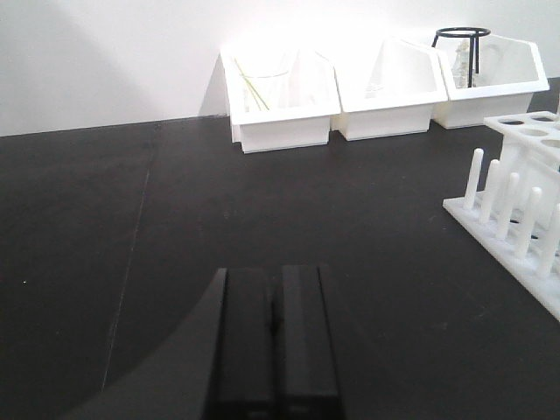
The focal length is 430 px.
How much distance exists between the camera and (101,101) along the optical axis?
30.67 inches

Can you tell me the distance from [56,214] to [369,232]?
35.8 cm

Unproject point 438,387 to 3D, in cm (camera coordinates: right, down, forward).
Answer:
(10.7, 12.6, 27.3)

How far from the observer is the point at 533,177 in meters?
0.37

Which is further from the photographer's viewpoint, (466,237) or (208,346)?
(466,237)

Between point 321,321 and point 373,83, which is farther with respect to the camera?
point 373,83

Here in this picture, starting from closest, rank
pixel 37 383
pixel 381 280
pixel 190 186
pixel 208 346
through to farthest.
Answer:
pixel 208 346, pixel 37 383, pixel 381 280, pixel 190 186

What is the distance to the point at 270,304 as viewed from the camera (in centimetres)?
9.6

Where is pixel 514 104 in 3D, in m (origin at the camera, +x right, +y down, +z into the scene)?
(0.374, -0.130, 0.659)

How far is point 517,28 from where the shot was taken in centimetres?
83.7

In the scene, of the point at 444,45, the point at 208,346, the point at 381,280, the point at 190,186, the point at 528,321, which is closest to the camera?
the point at 208,346

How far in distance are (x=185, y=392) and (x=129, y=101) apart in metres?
0.79

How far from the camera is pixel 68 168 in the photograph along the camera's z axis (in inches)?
24.65

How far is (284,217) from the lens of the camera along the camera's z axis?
46.7cm

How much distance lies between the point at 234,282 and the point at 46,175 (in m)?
0.59

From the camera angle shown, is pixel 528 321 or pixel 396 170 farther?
pixel 396 170

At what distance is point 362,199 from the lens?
492 millimetres

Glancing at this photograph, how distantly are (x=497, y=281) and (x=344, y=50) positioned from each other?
55.8 centimetres

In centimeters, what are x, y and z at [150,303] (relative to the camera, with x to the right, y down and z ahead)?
(-9.8, 9.5, 35.7)

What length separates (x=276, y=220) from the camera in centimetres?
46.2

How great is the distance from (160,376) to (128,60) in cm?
76.8

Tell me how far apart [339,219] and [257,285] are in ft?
1.19

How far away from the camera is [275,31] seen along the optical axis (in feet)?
2.53
